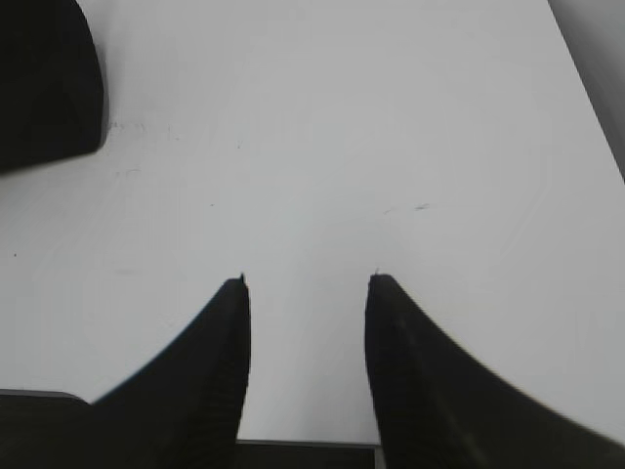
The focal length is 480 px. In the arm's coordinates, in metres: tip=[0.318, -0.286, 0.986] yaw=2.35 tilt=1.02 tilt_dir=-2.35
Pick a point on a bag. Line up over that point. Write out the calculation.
Bag: at (44, 79)
Spot straight below the gripper: (309, 443)
Gap right in the picture ≈ -0.180 m
Gap up in the picture ≈ 0.220 m
Picture right, in the arm's axes = (cos(yaw), sin(yaw)) = (cos(2.35), sin(2.35)) = (-0.703, 0.711)
Picture up, in the arm's axes = (-sin(yaw), cos(yaw)) = (-0.711, -0.703)
Move = gap right × picture right + gap up × picture up = -0.180 × (-0.703, 0.711) + 0.220 × (-0.711, -0.703) = (-0.030, -0.283) m
New position = tip + move = (0.318, -0.286) + (-0.030, -0.283) = (0.288, -0.569) m
Length of the move = √((-0.030)² + (-0.283)²) = 0.285 m
Already lined up (within 0.02 m)? 0.285 ≥ 0.02, so no
